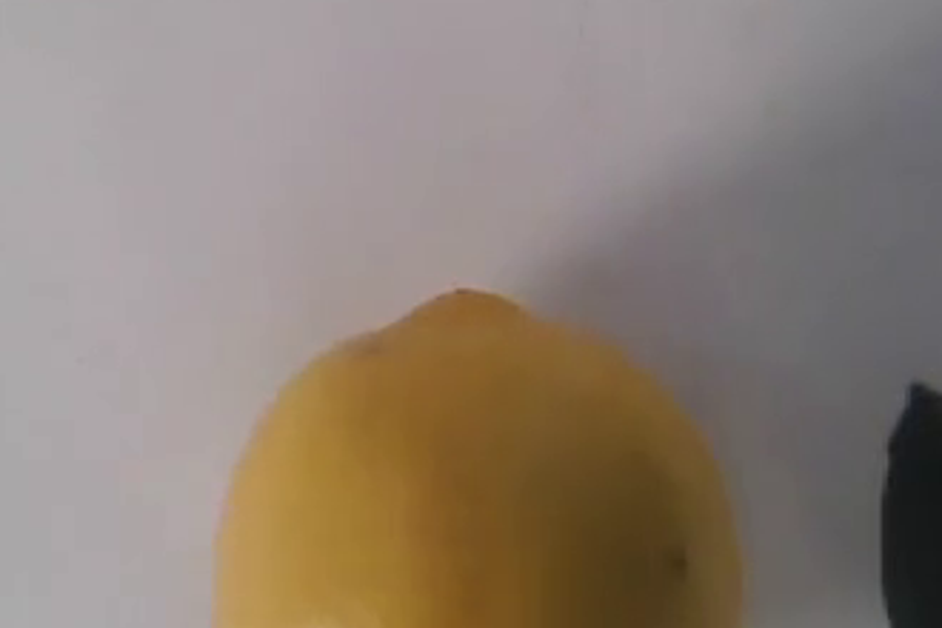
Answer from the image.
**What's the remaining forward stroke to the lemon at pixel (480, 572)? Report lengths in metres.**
0.012 metres

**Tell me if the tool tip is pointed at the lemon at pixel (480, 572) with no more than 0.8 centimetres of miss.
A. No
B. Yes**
A. No

